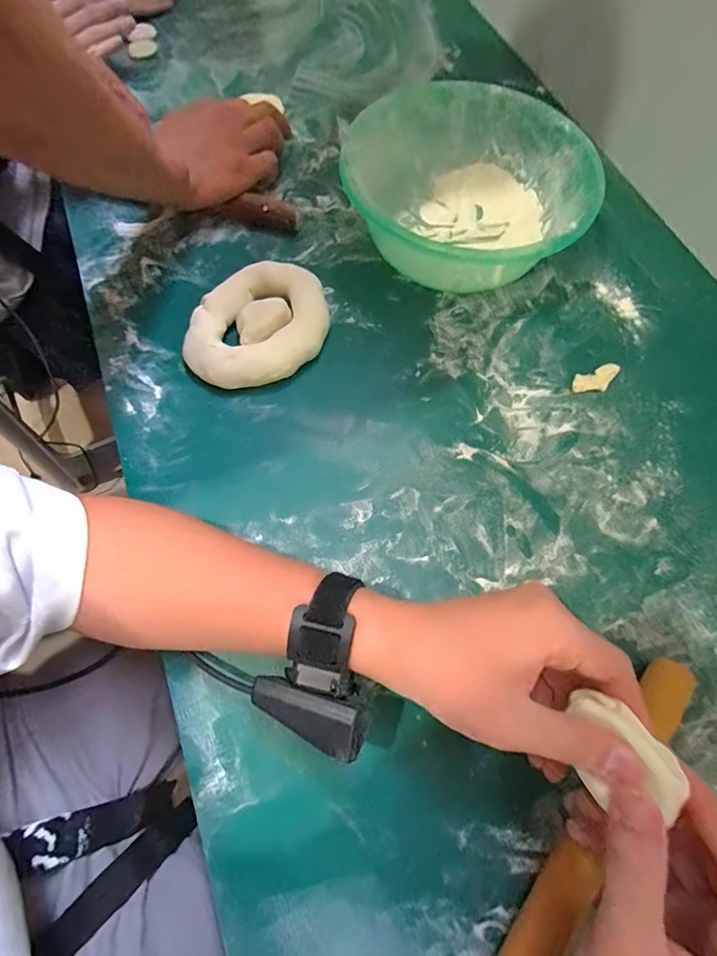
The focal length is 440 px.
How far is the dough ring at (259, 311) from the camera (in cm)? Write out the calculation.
Endpoints: (187, 329), (329, 329)
Actual span ≈ 12.9 cm
Apparent span = 329 - 187 = 142 px
Distance from the camera = focal length * actual span / apparent span = 440 * 12.9 / 142 = 40.0 cm
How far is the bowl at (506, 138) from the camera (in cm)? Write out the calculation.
Endpoints: (342, 185), (605, 185)
Actual span ≈ 25.6 cm
Apparent span = 605 - 342 = 263 px
Distance from the camera = focal length * actual span / apparent span = 440 * 25.6 / 263 = 42.8 cm
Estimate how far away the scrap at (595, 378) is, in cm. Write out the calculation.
Endpoints: (571, 389), (620, 371)
Actual span ≈ 4.8 cm
Apparent span = sqrt((620 - 571)^2 + (389 - 371)^2) = 52 px
Distance from the camera = focal length * actual span / apparent span = 440 * 4.8 / 52 = 40.6 cm
